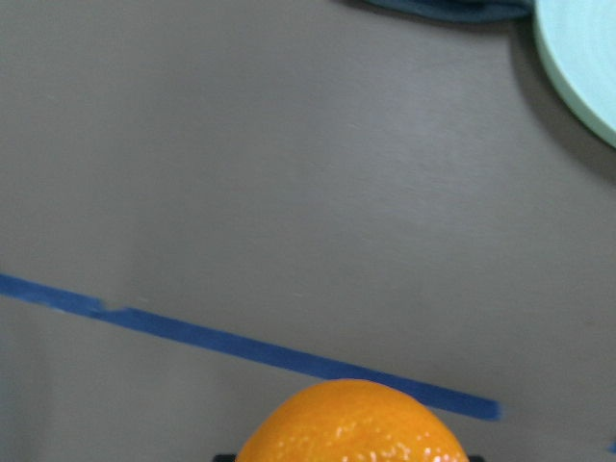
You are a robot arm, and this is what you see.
From the surface at (x=282, y=67) to the surface at (x=81, y=158) it is twelve centimetres.
The Euclidean distance from the surface at (x=218, y=339) to the surface at (x=201, y=66) measures fifteen centimetres.
Seen from the camera, the surface at (x=380, y=182) lies at a depth of twenty-four centimetres.
As the crow flies, the surface at (x=231, y=108) to the surface at (x=203, y=425) is sixteen centimetres.
The surface at (x=201, y=66) and the surface at (x=218, y=339) differ in depth, and the closer of them is the surface at (x=218, y=339).
The surface at (x=231, y=108) has a depth from the camera of twenty-four centimetres.
